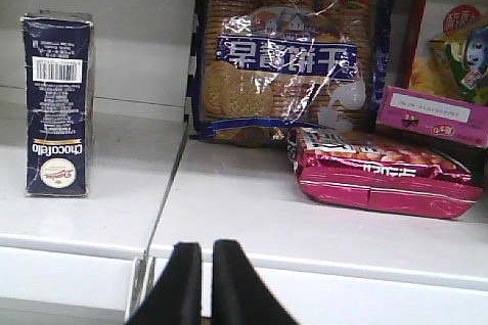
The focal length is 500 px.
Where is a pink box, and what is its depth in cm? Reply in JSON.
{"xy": [440, 112], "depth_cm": 41.2}
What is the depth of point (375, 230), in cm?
33.8
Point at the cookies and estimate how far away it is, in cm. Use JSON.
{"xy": [58, 106], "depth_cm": 33.4}
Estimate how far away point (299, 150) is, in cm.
39.1
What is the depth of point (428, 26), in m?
0.523
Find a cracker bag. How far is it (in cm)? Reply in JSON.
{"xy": [287, 56], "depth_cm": 50.5}
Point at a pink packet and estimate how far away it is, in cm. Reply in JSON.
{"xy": [380, 174], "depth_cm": 35.8}
